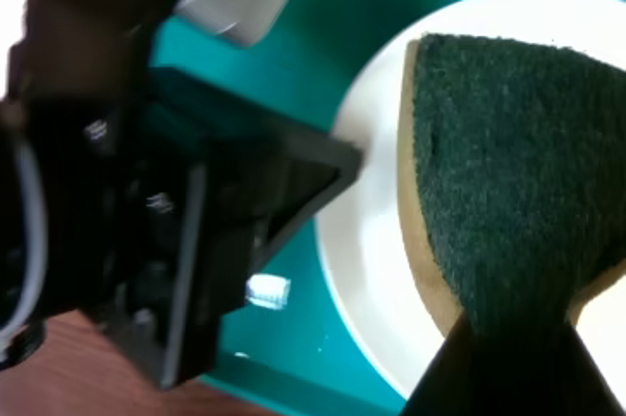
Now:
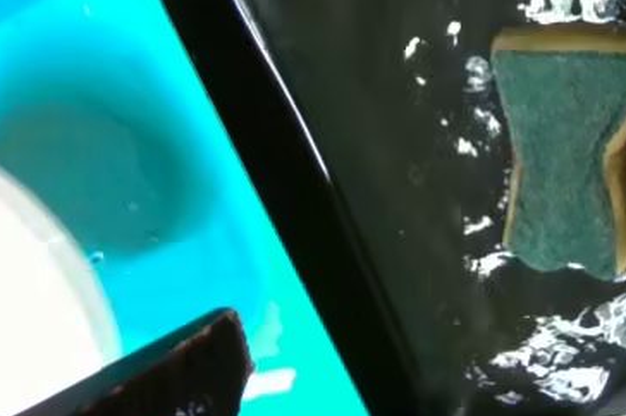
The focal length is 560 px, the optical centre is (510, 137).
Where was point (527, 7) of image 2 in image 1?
out of view
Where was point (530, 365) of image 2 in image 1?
out of view
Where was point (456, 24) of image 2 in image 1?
out of view
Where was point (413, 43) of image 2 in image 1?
out of view
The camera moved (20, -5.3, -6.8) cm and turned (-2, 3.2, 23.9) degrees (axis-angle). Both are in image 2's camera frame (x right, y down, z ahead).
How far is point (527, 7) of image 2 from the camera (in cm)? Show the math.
Match in image 1: out of view, so can't triangulate
Estimated depth ≈ 21.5 cm
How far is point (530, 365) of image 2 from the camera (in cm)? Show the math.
Match in image 1: out of view, so can't triangulate
Estimated depth ≈ 26.9 cm
